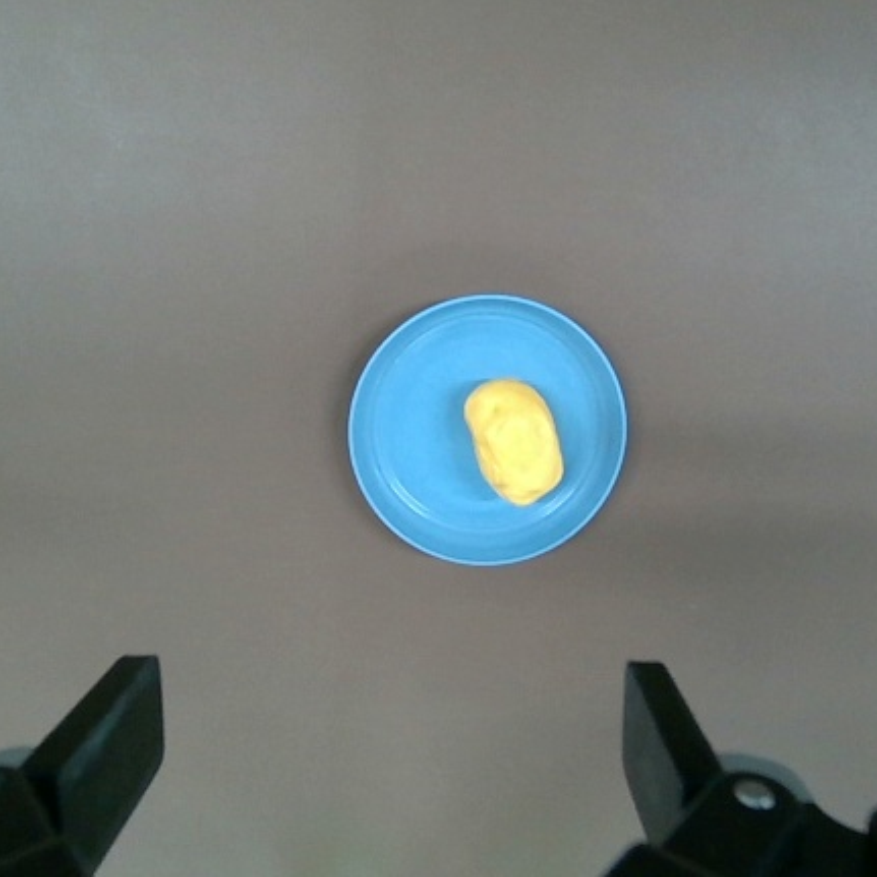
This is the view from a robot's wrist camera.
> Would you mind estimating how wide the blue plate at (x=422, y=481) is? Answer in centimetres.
The blue plate at (x=422, y=481): about 19.9 centimetres.
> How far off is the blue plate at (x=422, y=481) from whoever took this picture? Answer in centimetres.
Its depth is about 58.1 centimetres.
